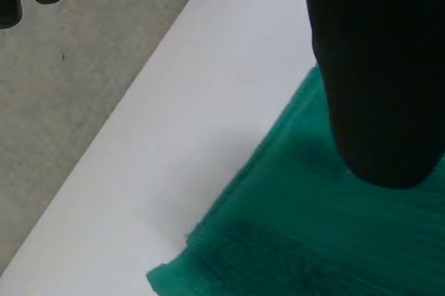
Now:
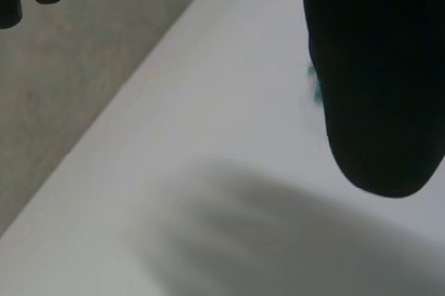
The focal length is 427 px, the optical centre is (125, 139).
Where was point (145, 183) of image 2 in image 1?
[206, 130]
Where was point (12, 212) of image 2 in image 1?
[56, 181]
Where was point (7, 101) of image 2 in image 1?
[41, 65]
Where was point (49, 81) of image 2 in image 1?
[83, 41]
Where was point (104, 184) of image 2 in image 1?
[156, 139]
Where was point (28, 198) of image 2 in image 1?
[71, 166]
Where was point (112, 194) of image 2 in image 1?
[167, 148]
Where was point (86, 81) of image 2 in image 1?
[122, 38]
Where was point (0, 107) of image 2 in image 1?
[35, 72]
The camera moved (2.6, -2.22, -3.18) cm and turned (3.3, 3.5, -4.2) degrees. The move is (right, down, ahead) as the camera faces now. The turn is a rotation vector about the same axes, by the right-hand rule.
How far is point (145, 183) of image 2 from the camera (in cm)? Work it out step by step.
Same point in image 1: (206, 130)
Lens distortion: small
Corrected for the turn = (206, 130) rotated by (-3.3, -3.5, 4.2) degrees = (179, 160)
Parallax in x = 179 - 145 = 34 px
Pixels from centre = 179 - 125 = 54 px
Depth = (focal length * move right - pixels from centre * move ahead) / parallax = (427 * 2.6 - 54 * (-3.18)) / 34 = (1110.2 - (-171.72)) / 34 = 1281.92 / 34 = 37.7 cm
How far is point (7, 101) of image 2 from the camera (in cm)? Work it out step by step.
Same point in image 1: (41, 65)
Lens distortion: small
Corrected for the turn = (41, 65) rotated by (-3.3, -3.5, 4.2) degrees = (19, 82)
Parallax in y = 82 - 101 = -19 px
Pixels from centre = 82 - 139 = -57 px
Depth = (focal length * move down - pixels from centre * move ahead) / parallax = (427 * (-2.22) - (-57) * (-3.18)) / (-19) = (-947.94 - 181.26) / (-19) = -1129.2 / (-19) = 59.4 cm
